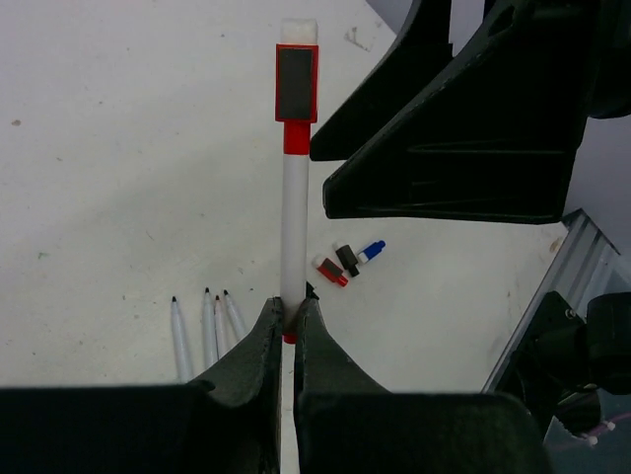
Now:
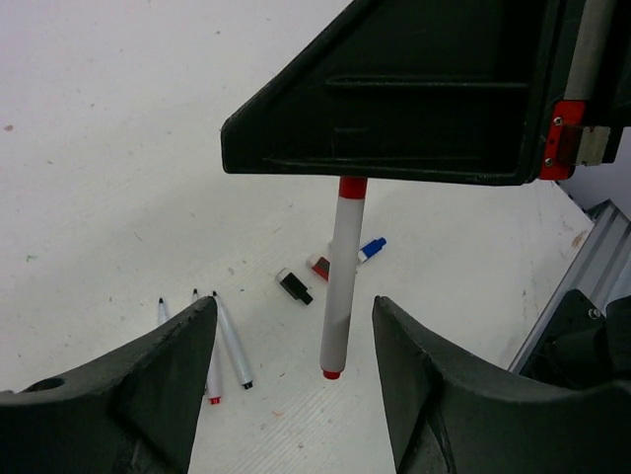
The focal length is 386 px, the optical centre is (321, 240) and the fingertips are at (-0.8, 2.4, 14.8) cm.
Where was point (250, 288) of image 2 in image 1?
[259, 287]
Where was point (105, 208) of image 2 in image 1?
[116, 207]
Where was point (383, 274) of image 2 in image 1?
[382, 274]
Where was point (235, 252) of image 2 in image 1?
[244, 252]
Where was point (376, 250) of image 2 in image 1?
[376, 252]
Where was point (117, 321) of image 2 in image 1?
[131, 319]
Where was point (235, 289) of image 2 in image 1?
[244, 288]
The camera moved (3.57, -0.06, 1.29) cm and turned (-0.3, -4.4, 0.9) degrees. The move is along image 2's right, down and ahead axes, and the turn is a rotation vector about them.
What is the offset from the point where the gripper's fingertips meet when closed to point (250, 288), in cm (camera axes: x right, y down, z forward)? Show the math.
Same point in image 1: (259, 287)
Lens distortion: small
Without the rotation = (259, 287) rotated by (0.3, 4.4, -0.9) degrees = (290, 285)
Shift in x = 290 − 250 = 40 px
Pixels from centre = 290 − 321 = -31 px
Depth = (focal length × move right − pixels from centre × move ahead) ÷ shift = (386 × 3.57 − (-31) × 1.29) ÷ 40 = (1378.02 − (-39.99)) ÷ 40 = 1418.01 ÷ 40 = 35.5 cm
Right of the camera = (x − centre x) × depth ÷ focal length = (250 − 321) × 35.5 ÷ 386 = -6.5 cm
Down from the camera = (y − centre y) × depth ÷ focal length = (288 − 240) × 35.5 ÷ 386 = 4.4 cm
Offset = (right, down, depth) − fingertips = (-6.5, 4.4, 35.5) − (-0.8, 2.4, 14.8) = (-5.7, 2.0, 20.7) cm
Between the fingers? no
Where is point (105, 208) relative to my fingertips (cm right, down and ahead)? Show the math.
Same point in image 1: (116, 207)
Lens distortion: small
Without the rotation = (116, 207) rotated by (0.3, 4.4, -0.9) degrees = (152, 209)
Shift in x = 152 − 105 = 47 px
Pixels from centre = 152 − 321 = -169 px
Depth = (focal length × move right − pixels from centre × move ahead) ÷ shift = (386 × 3.57 − (-169) × 1.29) ÷ 47 = (1378.02 − (-218.01)) ÷ 47 = 1596.03 ÷ 47 = 34.0 cm
Right of the camera ≈ -19.2 cm
Down from the camera ≈ -2.8 cm
Offset = (right, down, depth) − fingertips = (-19.2, -2.8, 34.0) − (-0.8, 2.4, 14.8) = (-18.4, -5.2, 19.2) cm
Between the fingers? no
